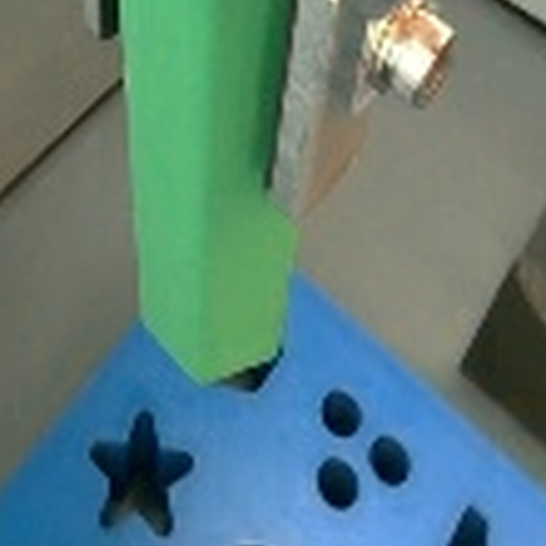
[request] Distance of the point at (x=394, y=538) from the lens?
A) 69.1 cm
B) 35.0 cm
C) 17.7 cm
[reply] B
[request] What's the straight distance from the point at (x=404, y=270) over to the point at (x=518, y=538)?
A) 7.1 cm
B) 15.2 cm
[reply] B
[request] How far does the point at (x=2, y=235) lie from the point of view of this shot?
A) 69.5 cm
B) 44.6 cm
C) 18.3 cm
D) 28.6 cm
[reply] B
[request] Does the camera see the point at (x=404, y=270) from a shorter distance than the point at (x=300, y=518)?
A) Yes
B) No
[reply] B
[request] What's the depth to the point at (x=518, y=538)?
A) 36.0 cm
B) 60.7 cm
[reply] A
